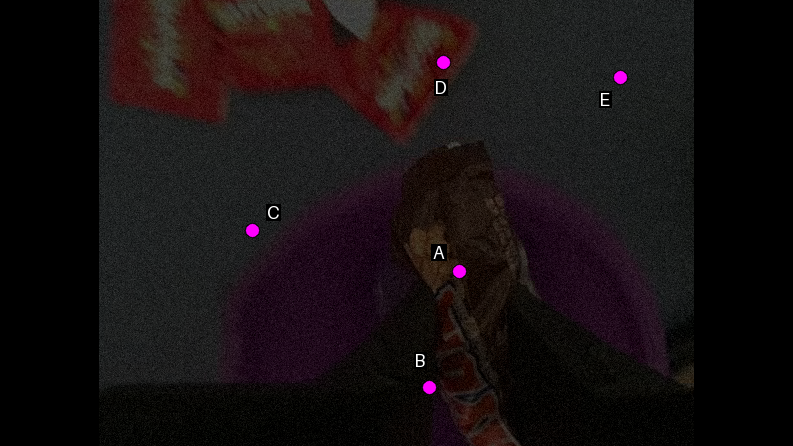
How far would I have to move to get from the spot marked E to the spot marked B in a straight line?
25.4 centimetres

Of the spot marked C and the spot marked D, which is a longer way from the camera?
the spot marked C

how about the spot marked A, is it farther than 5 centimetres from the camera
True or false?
true

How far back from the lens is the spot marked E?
25.1 centimetres

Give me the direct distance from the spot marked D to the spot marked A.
18.6 centimetres

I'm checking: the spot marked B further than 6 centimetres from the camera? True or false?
true

